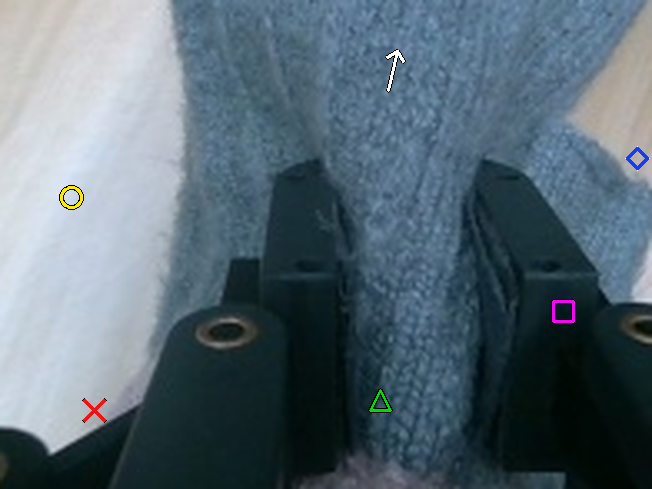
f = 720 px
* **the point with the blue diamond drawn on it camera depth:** 23.3 centimeters.
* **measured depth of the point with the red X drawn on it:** 21.1 centimeters.
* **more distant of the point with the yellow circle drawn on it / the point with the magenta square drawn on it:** The point with the yellow circle drawn on it.
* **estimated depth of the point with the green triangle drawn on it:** 9.2 centimeters.
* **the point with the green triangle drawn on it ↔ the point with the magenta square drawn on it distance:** 2.6 centimeters.
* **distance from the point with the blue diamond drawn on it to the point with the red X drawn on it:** 18.6 centimeters.
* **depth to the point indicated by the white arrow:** 10.3 centimeters.
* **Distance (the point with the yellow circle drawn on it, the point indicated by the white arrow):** 15.9 centimeters.
